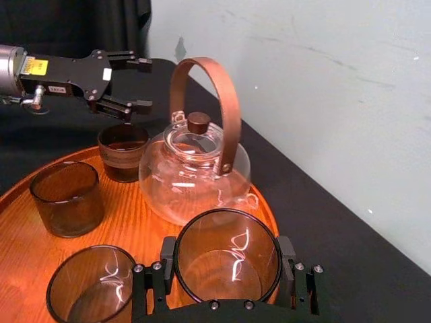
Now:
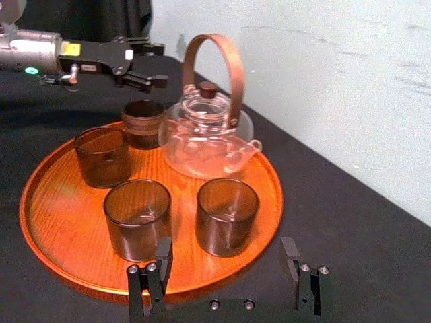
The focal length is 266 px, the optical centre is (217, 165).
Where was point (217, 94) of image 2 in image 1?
[210, 125]
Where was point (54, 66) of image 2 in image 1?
[15, 88]
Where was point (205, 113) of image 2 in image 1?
[192, 152]
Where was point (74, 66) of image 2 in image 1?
[38, 88]
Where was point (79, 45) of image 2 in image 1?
[46, 61]
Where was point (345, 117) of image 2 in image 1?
[360, 154]
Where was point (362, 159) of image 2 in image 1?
[379, 205]
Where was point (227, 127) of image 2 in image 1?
[219, 173]
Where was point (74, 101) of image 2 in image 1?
[54, 115]
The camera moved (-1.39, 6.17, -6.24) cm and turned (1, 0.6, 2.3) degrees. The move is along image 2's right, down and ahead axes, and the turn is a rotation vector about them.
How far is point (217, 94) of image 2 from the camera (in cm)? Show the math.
In image 1: (210, 125)
Lens distortion: small
Corrected for the turn = (210, 125) rotated by (-1, -0.6, -2.3) degrees = (206, 130)
Parallax in y = 130 - 94 = 36 px
Pixels from centre = 130 - 165 = -35 px
Depth = (focal length * move down - pixels from centre * move ahead) / parallax = (266 * 6.17 - (-35) * (-6.24)) / 36 = (1641.22 - 218.4) / 36 = 1422.82 / 36 = 39.5 cm
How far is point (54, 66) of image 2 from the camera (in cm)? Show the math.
In image 1: (15, 88)
Lens distortion: small
Corrected for the turn = (15, 88) rotated by (-1, -0.6, -2.3) degrees = (9, 101)
Parallax in x = 9 - 54 = -45 px
Pixels from centre = 9 - 217 = -208 px
Depth = (focal length * move right - pixels from centre * move ahead) / parallax = (266 * (-1.39) - (-208) * (-6.24)) / (-45) = (-369.74 - 1297.92) / (-45) = -1667.66 / (-45) = 37.1 cm
